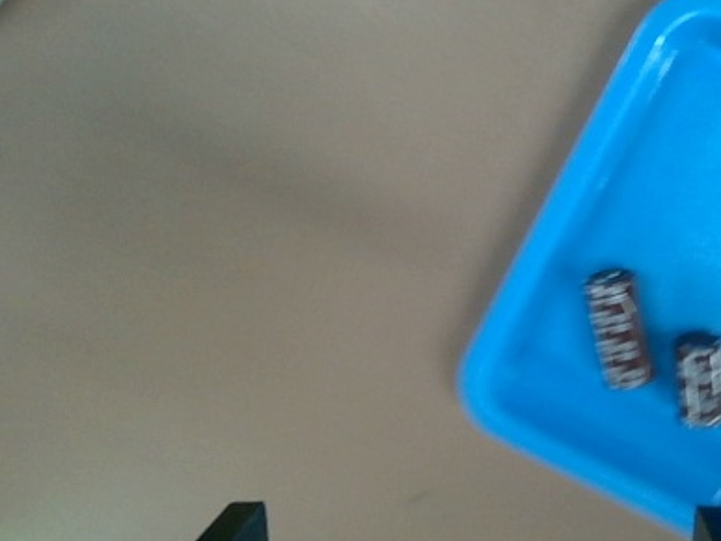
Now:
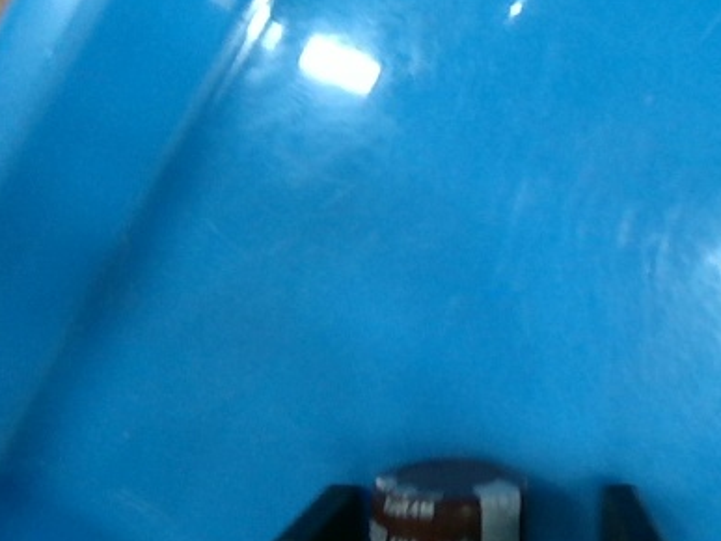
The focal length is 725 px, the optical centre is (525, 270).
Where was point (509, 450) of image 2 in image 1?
[712, 329]
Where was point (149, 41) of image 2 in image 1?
[590, 196]
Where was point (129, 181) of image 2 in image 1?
[573, 239]
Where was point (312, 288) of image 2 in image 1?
[639, 273]
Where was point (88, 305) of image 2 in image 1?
[555, 282]
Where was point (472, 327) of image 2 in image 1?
[699, 286]
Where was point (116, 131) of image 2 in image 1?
[576, 226]
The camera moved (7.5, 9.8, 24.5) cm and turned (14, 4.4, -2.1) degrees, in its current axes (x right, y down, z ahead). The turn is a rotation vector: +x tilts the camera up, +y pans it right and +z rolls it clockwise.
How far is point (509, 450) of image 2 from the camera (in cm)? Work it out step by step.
Match in image 1: (712, 329)
Lens distortion: small
Without the rotation = (712, 329) rotated by (-14, -4.4, 2.1) degrees = (656, 518)
Disparity in x = 656 - 509 = 147 px
Pixels from centre = 656 - 525 = 131 px
Depth = (focal length · move right - pixels from centre · move ahead) / disparity = (725 · 7.5 - 131 · 24.5) / 147 = (5437.5 - 3209.5) / 147 = 2228 / 147 = 15.2 cm
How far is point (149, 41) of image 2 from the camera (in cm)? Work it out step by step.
Match in image 1: (590, 196)
Lens distortion: small
Without the rotation = (590, 196) rotated by (-14, -4.4, 2.1) degrees = (533, 376)
Disparity in x = 533 - 149 = 384 px
Pixels from centre = 533 - 525 = 8 px
Depth = (focal length · move right - pixels from centre · move ahead) / disparity = (725 · 7.5 - 8 · 24.5) / 384 = (5437.5 - 196) / 384 = 5241.5 / 384 = 13.6 cm
